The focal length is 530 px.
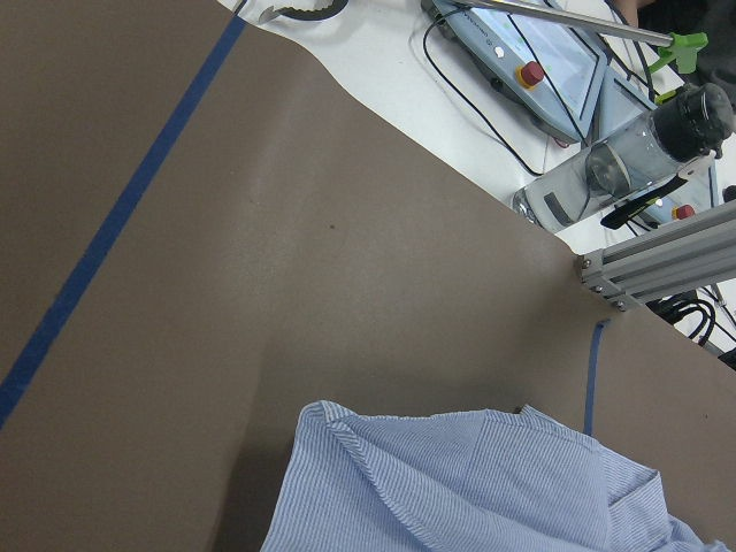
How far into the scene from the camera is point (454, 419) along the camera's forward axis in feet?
1.255

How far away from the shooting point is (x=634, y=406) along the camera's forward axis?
502 mm

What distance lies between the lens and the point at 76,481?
252 mm

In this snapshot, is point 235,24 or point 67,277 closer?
point 67,277

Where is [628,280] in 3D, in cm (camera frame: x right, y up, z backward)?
(23.5, -0.1, -48.4)

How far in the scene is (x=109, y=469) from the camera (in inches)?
10.28

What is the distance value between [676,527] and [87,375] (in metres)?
0.495

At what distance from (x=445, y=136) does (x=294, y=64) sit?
271 millimetres

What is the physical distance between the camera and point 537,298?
0.472 metres

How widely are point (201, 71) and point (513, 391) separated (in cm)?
32.7

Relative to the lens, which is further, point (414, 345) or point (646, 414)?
point (646, 414)

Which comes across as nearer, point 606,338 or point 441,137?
point 606,338

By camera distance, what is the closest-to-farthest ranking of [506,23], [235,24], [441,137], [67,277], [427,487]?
[67,277] → [427,487] → [235,24] → [441,137] → [506,23]

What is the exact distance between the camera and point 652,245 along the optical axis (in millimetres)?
455

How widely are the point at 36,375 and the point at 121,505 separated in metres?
0.075

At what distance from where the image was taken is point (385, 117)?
0.585 meters

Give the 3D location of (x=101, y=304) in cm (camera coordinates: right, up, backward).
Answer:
(-14.0, -1.3, -28.2)

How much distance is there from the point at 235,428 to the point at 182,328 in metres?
0.063

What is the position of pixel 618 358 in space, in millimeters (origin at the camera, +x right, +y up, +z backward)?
(238, -75, -510)

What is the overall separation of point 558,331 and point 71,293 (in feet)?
1.244

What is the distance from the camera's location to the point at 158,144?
1.067 feet

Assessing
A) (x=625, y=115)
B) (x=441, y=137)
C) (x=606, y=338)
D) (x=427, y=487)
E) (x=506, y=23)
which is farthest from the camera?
(x=625, y=115)

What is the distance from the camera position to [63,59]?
1.014 ft
